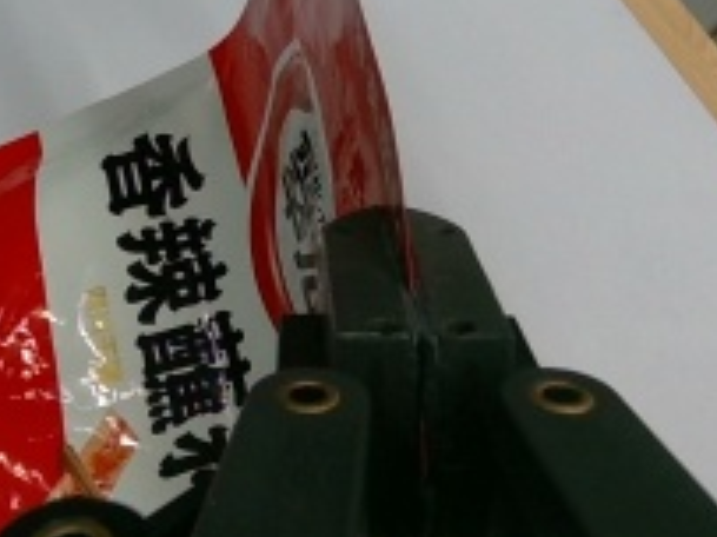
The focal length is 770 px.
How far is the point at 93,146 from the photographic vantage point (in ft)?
0.719

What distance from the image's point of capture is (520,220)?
0.335 m

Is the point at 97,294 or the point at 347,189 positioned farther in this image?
the point at 97,294

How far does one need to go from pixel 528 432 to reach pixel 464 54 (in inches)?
12.97

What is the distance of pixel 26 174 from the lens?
21.9 cm

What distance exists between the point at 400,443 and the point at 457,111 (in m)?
0.289

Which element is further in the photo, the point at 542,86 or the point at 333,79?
the point at 542,86

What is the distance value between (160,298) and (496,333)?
0.147 m

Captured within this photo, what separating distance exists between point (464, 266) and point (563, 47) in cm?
34.3

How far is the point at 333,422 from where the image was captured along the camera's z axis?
6.9 cm

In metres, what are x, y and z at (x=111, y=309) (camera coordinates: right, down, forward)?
(-0.068, 0.011, 0.210)

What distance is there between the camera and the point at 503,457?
0.236ft

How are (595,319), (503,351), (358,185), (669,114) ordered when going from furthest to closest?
1. (669,114)
2. (595,319)
3. (358,185)
4. (503,351)

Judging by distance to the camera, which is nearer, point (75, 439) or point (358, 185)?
point (358, 185)

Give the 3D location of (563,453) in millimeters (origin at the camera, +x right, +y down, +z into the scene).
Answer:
(17, 15, 65)

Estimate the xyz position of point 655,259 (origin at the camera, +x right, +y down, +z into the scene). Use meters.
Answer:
(0.134, -0.005, 0.355)

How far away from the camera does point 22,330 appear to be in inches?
8.20

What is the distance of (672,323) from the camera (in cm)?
34.1

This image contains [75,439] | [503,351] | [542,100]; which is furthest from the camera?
[542,100]

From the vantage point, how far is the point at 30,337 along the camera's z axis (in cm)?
20.8

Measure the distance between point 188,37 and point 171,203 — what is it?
0.418 ft

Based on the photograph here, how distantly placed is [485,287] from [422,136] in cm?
25.6

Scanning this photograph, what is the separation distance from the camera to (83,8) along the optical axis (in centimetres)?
29.9
